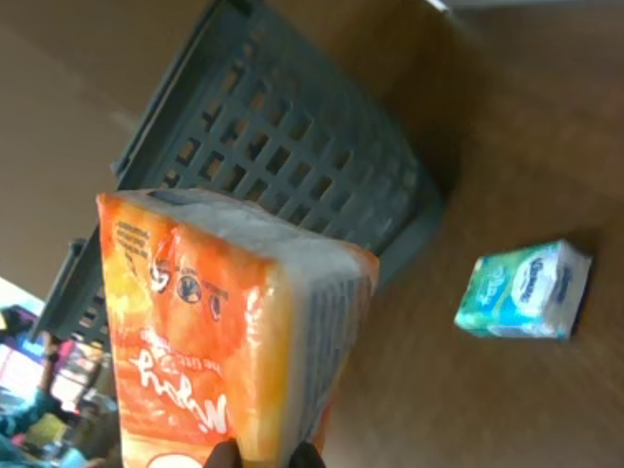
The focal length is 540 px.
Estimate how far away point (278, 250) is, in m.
0.087
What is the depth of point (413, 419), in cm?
39.9
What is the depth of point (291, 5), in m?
0.870
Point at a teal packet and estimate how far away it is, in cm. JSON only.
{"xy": [525, 286], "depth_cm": 32.4}
